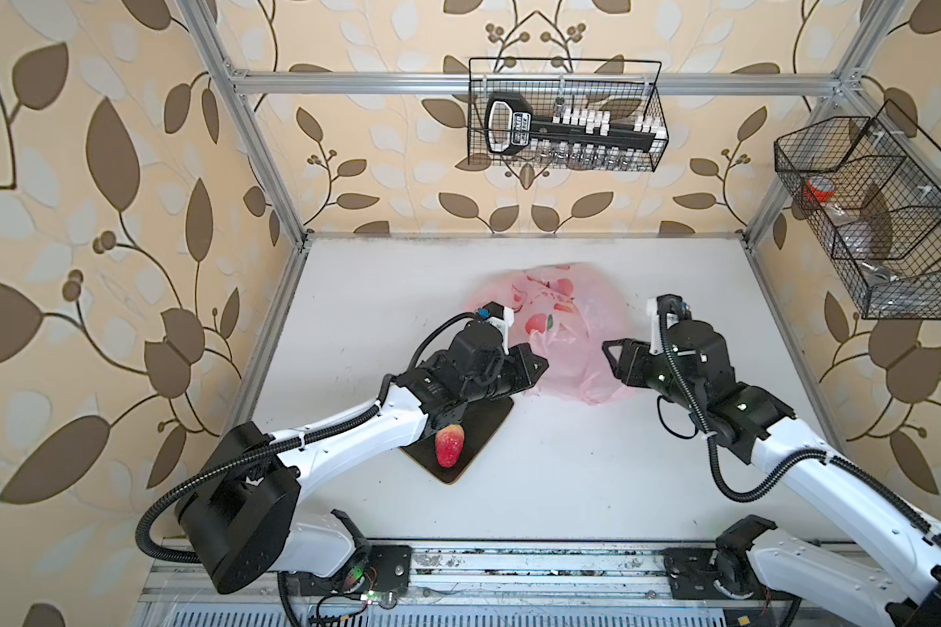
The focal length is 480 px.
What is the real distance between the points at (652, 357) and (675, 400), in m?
0.075
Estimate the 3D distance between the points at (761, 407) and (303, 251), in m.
1.077
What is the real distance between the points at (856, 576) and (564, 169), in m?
0.885
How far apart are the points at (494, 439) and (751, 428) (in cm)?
47.3
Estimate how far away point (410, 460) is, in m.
0.859
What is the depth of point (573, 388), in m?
0.899
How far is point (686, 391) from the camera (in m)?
0.578
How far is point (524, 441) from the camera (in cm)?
89.7
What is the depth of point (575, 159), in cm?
90.1
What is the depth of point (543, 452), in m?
0.880
